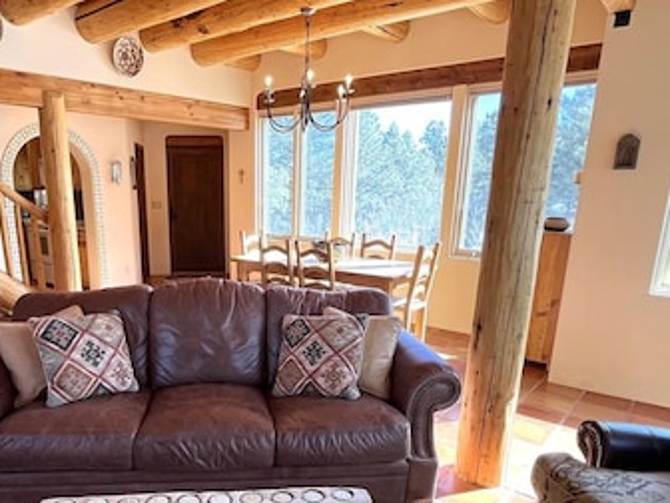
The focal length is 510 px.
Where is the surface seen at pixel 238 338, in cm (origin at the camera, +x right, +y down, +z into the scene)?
(-50, 44, 244)

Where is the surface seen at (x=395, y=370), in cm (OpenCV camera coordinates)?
(26, 55, 229)

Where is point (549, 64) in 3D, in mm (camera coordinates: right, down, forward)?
(835, -725, 2353)

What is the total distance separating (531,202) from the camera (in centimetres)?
239

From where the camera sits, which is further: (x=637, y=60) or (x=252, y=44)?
(x=252, y=44)

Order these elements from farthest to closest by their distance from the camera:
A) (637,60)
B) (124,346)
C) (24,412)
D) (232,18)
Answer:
1. (232,18)
2. (637,60)
3. (124,346)
4. (24,412)

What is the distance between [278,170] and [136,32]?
219 centimetres

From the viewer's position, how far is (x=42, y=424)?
69.4 inches

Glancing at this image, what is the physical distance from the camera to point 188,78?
5658 mm

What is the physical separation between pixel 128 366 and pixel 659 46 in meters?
3.56

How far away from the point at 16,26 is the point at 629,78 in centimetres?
445

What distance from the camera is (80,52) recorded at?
4536 millimetres

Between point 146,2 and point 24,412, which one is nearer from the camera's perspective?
point 24,412

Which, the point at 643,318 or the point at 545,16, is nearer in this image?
the point at 545,16

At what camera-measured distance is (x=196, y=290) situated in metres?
2.49

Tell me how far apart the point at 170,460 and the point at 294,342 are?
78 centimetres

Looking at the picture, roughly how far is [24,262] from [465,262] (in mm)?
4218

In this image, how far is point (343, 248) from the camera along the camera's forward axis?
5247 millimetres

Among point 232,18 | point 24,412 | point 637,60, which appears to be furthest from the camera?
point 232,18

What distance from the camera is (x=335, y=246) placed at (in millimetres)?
5002

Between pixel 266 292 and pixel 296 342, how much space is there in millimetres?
372

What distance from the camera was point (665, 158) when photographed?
3.55 m

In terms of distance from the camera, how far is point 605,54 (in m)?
3.71
